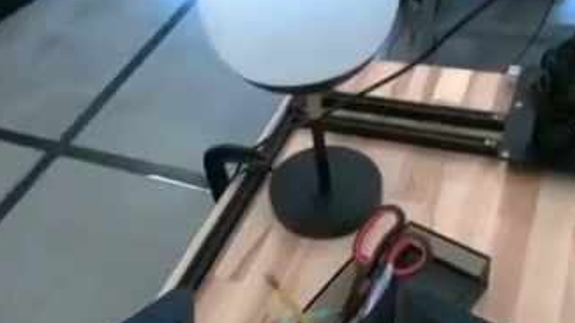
The camera is separated from the point at 554,193 by 0.76 m.
The camera is separated from the point at 16,30 by 3.11 m.
The camera is separated from the point at 161,124 by 2.35 m.
The camera is separated from the point at 443,154 by 0.83 m.
The camera is separated from the point at 387,113 by 0.90 m.
The camera is separated from the point at 108,265 by 1.84 m.
The camera sees the point at 200,34 at a depth of 2.83 m.
